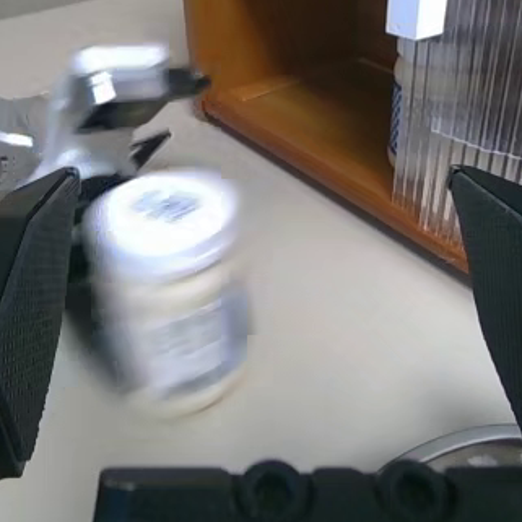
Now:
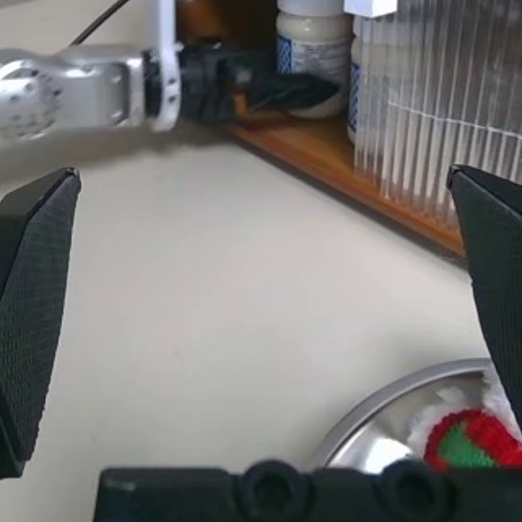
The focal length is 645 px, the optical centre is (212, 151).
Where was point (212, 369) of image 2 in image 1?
[228, 407]
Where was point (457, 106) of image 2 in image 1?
[506, 138]
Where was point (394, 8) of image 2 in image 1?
[440, 30]
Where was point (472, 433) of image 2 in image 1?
hidden
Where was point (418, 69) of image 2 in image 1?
[465, 95]
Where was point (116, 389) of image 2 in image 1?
[127, 422]
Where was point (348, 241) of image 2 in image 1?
[383, 273]
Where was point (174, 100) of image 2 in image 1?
moved
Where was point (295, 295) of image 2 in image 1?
[322, 329]
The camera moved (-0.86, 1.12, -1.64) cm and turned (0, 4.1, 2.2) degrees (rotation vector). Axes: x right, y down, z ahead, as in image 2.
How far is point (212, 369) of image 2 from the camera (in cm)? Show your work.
In image 1: (228, 407)
Lens distortion: small
Without the rotation = (228, 407) rotated by (0, -4.1, -2.2) degrees = (192, 407)
Disparity in y = 407 - 369 = 38 px
Pixels from centre = 407 - 151 = 256 px
Depth = (focal length * move down - pixels from centre * move ahead) / disparity = (645 * 1.12 - 256 * (-1.64)) / 38 = (722.4 - (-419.84)) / 38 = 1142.24 / 38 = 30.1 cm
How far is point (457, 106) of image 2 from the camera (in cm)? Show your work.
In image 1: (506, 138)
Lens distortion: small
Without the rotation = (506, 138) rotated by (0, -4.1, -2.2) degrees = (451, 128)
Disparity in y = 128 - 106 = 22 px
Pixels from centre = 128 - 151 = -23 px
Depth = (focal length * move down - pixels from centre * move ahead) / disparity = (645 * 1.12 - (-23) * (-1.64)) / 22 = (722.4 - 37.72) / 22 = 684.68 / 22 = 31.1 cm
